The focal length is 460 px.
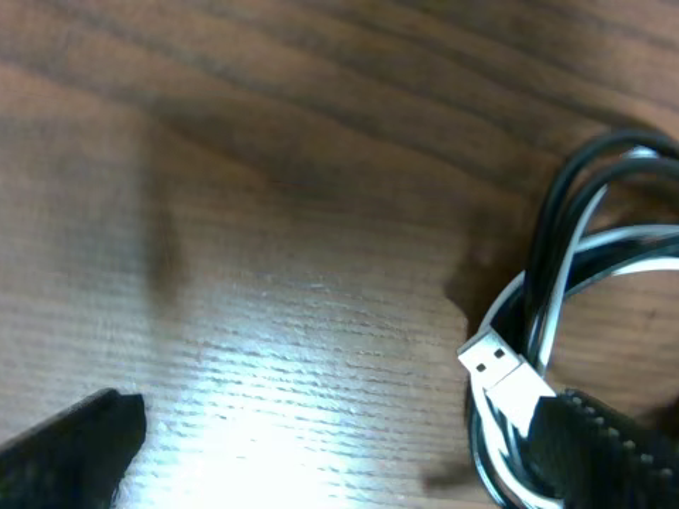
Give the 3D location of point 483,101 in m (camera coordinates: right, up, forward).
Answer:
(0.041, 0.043, 0.129)

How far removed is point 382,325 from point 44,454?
0.090 m

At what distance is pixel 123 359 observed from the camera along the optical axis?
0.423 feet

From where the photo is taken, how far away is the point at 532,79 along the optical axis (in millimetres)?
130

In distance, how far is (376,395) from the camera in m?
0.140

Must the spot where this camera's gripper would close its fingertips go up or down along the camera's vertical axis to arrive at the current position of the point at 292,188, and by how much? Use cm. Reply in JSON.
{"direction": "up", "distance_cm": 5.2}

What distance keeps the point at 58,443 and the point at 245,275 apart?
0.066m

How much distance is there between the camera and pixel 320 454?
141mm

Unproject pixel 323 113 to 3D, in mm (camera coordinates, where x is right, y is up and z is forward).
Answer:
(-4, 38, 125)

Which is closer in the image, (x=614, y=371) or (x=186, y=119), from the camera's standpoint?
(x=186, y=119)

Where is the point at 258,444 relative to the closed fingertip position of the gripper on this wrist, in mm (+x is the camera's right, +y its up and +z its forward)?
(-24, -23, 43)

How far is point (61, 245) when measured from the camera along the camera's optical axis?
0.122 meters

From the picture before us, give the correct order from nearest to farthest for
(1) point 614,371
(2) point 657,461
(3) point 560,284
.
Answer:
(2) point 657,461
(3) point 560,284
(1) point 614,371

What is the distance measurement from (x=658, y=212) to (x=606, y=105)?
0.124 feet

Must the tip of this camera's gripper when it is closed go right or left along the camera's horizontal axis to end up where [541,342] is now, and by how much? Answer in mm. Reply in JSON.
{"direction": "right", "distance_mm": 54}

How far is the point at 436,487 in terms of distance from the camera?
14.8cm

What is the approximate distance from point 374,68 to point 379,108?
11 millimetres

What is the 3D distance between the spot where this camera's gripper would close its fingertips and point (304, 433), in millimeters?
49

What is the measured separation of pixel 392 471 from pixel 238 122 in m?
0.115

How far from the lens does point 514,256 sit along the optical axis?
138 mm

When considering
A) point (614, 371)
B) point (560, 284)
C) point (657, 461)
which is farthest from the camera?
point (614, 371)

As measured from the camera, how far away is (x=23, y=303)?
0.404ft

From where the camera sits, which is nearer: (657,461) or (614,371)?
(657,461)

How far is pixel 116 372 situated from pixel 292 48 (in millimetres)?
101

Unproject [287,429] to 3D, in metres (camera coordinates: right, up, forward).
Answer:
(-0.016, -0.053, 0.138)

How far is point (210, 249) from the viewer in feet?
0.416
